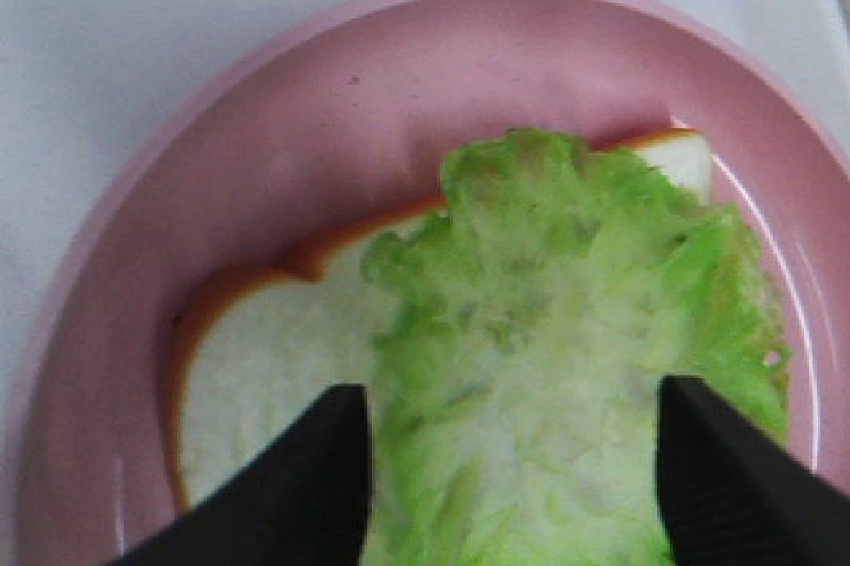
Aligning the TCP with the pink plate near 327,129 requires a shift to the left.
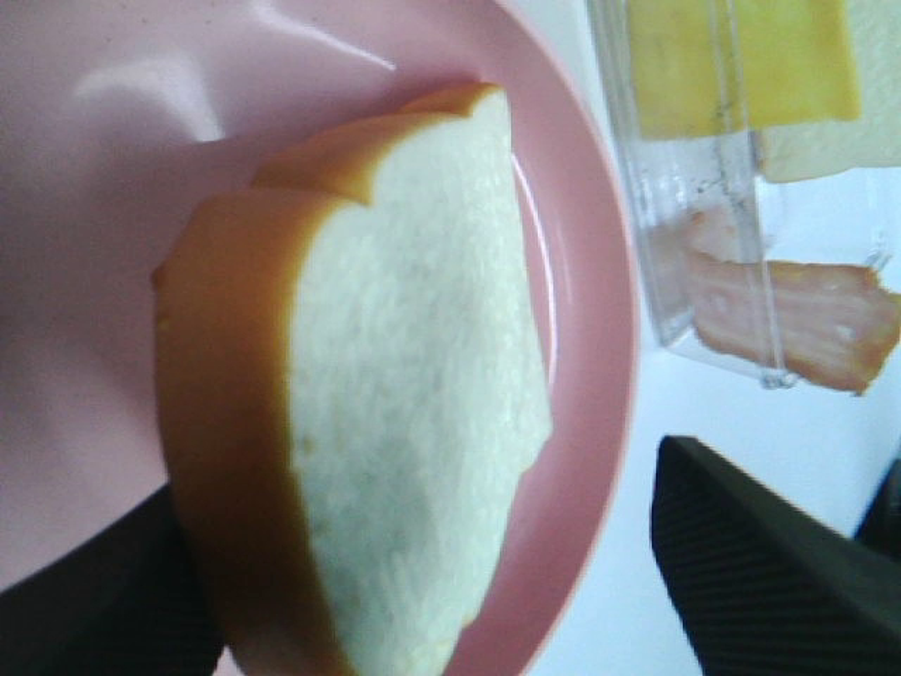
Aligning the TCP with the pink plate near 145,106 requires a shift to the left.
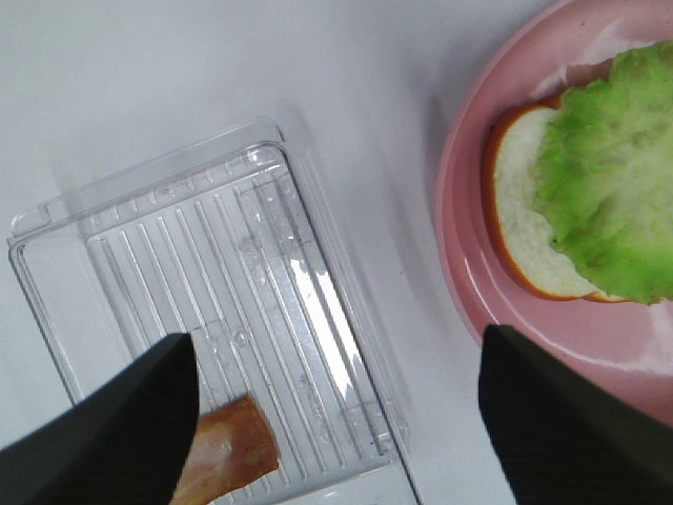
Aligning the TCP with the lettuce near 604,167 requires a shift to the right.
